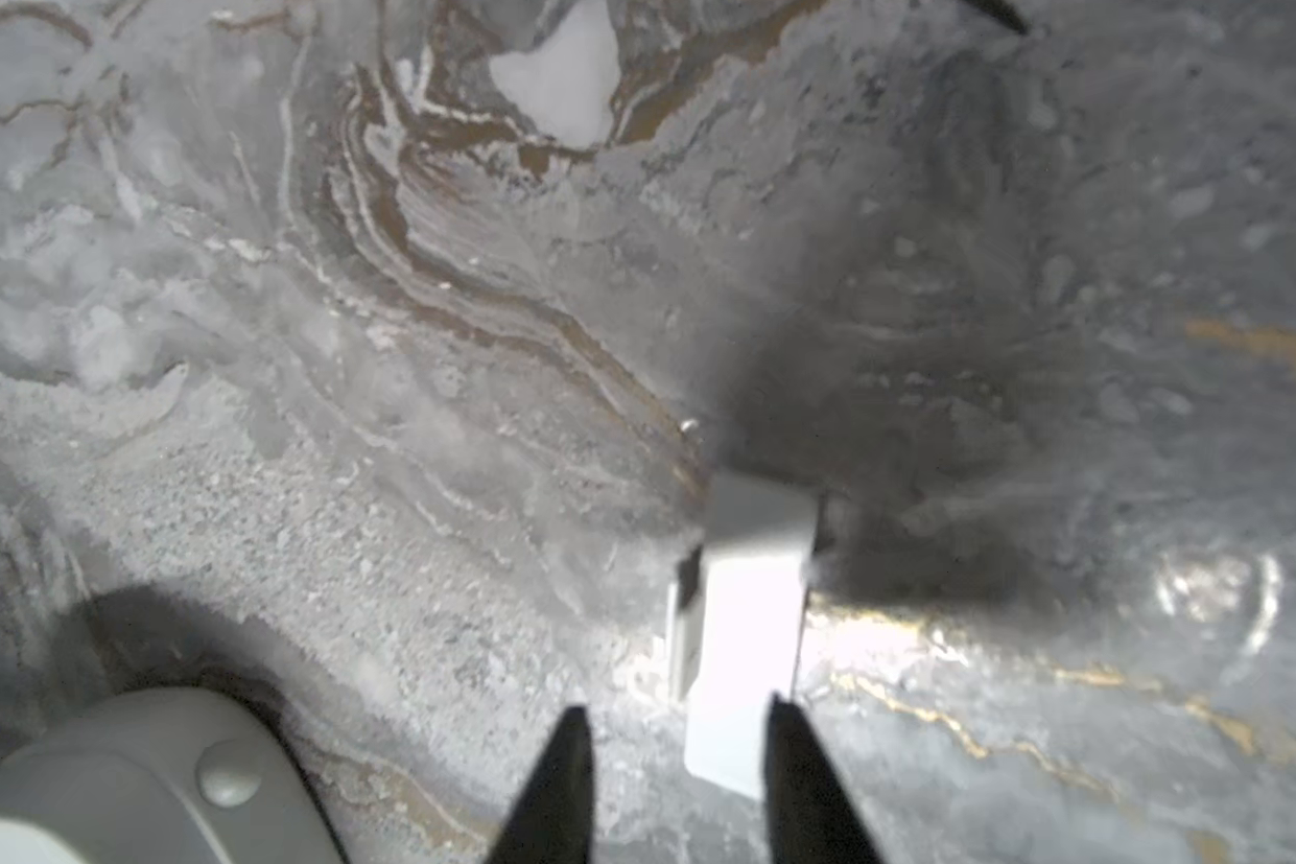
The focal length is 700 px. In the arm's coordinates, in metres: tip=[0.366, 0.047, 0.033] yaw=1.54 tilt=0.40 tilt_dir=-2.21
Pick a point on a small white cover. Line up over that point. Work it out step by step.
Small white cover: at (744, 603)
Where the gripper would land: (739, 639)
Gap right in the image: about 0.001 m
Gap up in the image: about 0.006 m
Image right, in the arm's axes = (cos(yaw), sin(yaw)) = (cos(1.54), sin(1.54)) = (0.031, 1.000)
Image up, in the arm's axes = (-sin(yaw), cos(yaw)) = (-1.000, 0.031)
Move = gap right * image right + gap up * image up = 0.001 * (0.031, 1.000) + 0.006 * (-1.000, 0.031) = (-0.006, 0.001) m
New position = tip + move = (0.366, 0.047) + (-0.006, 0.001) = (0.360, 0.048) m
Length of the move = sqrt((-0.006)^2 + 0.001^2) = 0.006 m
Lined up already (within 0.02 m)? 0.006 < 0.02, so yes
